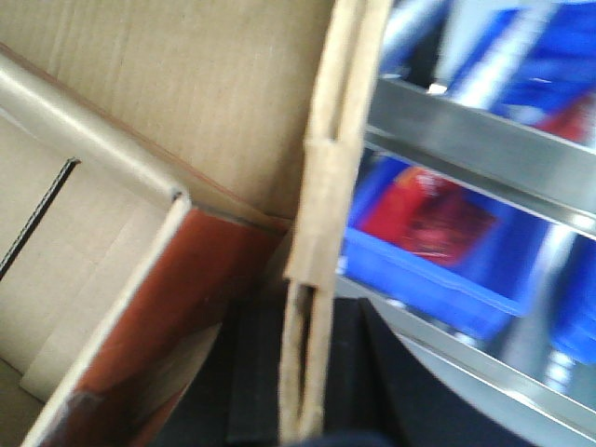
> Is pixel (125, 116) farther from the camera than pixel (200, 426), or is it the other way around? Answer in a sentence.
Pixel (125, 116) is further away.
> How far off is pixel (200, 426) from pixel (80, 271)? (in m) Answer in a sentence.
I'd say 0.224 m.
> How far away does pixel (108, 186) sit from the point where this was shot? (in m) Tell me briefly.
Roughly 0.276 m from the viewpoint.
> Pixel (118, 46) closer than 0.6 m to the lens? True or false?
True
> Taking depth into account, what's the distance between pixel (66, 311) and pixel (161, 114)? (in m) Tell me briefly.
About 0.126 m apart.
